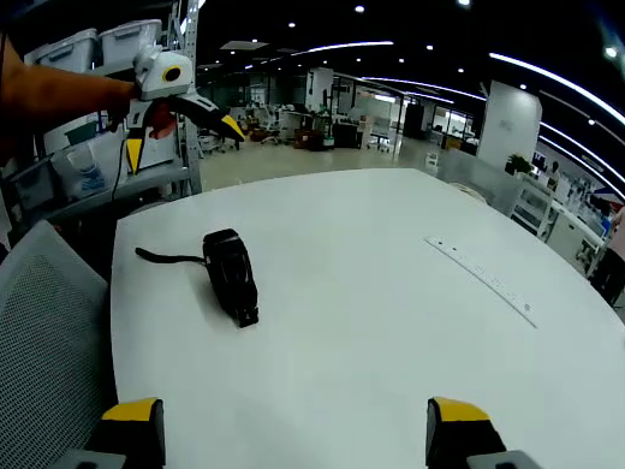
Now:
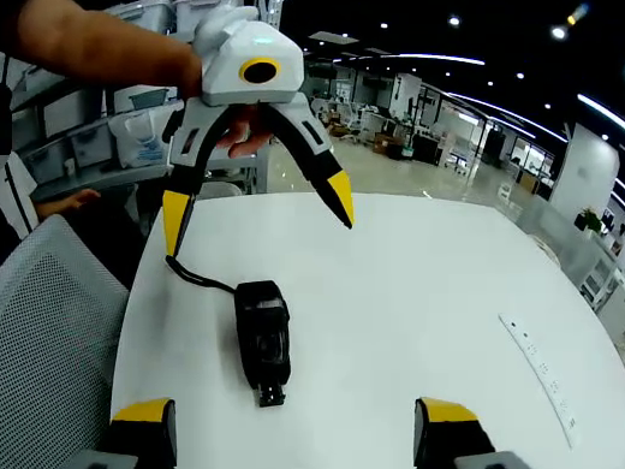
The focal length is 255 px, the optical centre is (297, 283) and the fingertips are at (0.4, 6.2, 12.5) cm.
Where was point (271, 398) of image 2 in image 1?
[247, 318]
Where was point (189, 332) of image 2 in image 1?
[168, 296]
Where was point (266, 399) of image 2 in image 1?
[243, 321]
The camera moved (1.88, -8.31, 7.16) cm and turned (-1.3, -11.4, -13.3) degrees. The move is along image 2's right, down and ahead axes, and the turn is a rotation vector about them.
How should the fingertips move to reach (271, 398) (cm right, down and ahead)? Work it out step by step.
In image 1: (247, 318)
Lens distortion: too large to triangulate
Depth by eye ~ 22.2 cm
Right of the camera ~ -2.4 cm
Down from the camera ~ 10.9 cm
From the fingertips = (right, down, depth) - fingertips = (-2.4, 10.9, 22.2) - (0.4, 6.2, 12.5) = (-2.8, 4.7, 9.7) cm
If I closed now, would that point be between the fingertips? no
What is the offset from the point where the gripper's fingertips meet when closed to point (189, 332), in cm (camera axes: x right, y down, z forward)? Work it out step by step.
In image 1: (168, 296)
Lens distortion: too large to triangulate
Depth by eye ~ 27.8 cm
Right of the camera ~ -12.7 cm
Down from the camera ~ 5.8 cm
From the fingertips = (right, down, depth) - fingertips = (-12.7, 5.8, 27.8) - (0.4, 6.2, 12.5) = (-13.1, -0.4, 15.3) cm
If I closed now, would that point be between the fingertips? no
